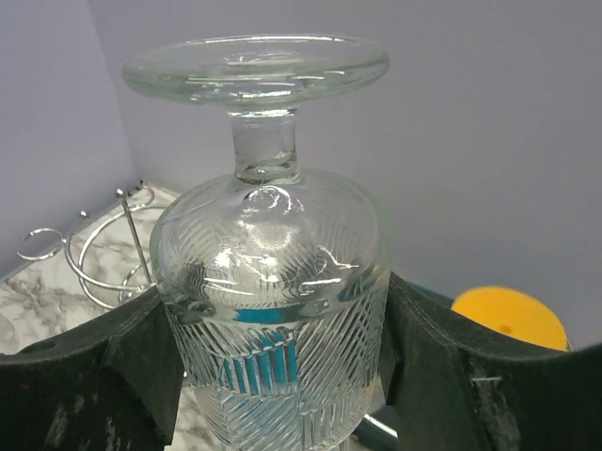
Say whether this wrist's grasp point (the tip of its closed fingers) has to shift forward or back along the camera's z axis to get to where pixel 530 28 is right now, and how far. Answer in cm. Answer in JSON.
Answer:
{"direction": "forward", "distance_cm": 27.2}

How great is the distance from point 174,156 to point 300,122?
0.355 m

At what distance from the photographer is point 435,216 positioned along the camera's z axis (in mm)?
619

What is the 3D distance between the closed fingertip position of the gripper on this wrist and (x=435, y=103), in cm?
45.9

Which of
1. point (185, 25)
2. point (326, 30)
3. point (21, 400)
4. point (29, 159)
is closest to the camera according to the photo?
point (21, 400)

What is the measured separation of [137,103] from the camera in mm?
792

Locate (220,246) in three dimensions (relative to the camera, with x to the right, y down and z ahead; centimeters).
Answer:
(-1.9, 0.4, 8.2)

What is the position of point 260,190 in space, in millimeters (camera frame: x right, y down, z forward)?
(-10, -9, 87)

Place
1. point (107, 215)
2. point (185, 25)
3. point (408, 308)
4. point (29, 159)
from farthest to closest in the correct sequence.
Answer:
point (107, 215) > point (29, 159) > point (185, 25) > point (408, 308)

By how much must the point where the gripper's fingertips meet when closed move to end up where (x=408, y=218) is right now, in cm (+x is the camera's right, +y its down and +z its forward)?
(18.9, -3.7, 49.6)

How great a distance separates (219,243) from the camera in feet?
0.272

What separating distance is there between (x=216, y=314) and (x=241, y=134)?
0.128 feet

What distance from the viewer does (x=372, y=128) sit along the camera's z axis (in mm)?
581

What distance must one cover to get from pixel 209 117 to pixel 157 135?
0.570 feet

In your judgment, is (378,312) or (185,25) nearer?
(378,312)

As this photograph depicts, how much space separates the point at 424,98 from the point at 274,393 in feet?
1.688

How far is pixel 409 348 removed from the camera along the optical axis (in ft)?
0.345

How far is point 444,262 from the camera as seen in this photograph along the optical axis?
0.662 m

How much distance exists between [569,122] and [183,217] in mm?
530

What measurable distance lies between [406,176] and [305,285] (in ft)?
1.827

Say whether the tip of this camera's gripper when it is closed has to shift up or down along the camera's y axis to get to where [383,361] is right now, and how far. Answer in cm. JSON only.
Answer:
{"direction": "down", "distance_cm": 2.9}

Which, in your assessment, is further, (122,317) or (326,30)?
(326,30)

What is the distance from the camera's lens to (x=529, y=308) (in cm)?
27.4

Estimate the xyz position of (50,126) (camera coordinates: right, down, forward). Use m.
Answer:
(-0.489, -0.197, 0.703)

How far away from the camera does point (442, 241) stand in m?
0.640

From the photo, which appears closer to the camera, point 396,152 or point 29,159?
point 396,152

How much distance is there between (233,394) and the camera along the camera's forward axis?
9.5 centimetres
